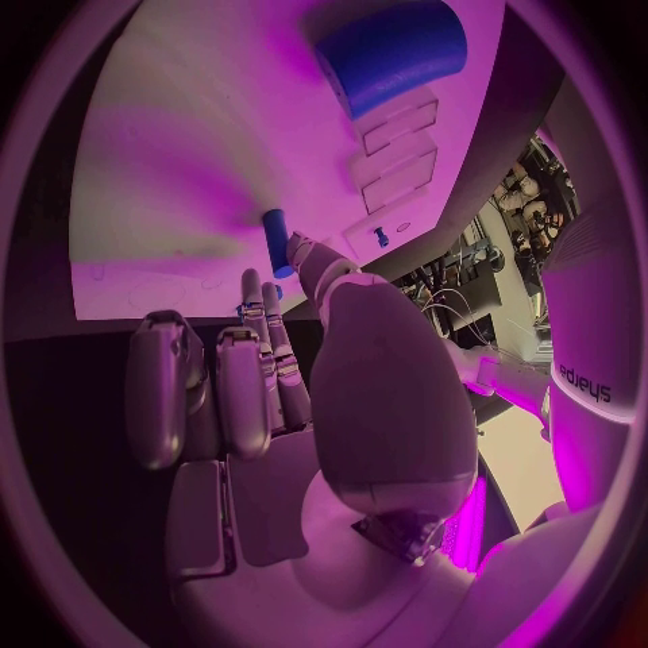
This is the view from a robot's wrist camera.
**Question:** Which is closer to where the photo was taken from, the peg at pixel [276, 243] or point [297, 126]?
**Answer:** Point [297, 126]

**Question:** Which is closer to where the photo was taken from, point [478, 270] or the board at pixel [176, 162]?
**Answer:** The board at pixel [176, 162]

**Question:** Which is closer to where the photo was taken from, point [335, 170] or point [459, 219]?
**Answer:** Point [335, 170]

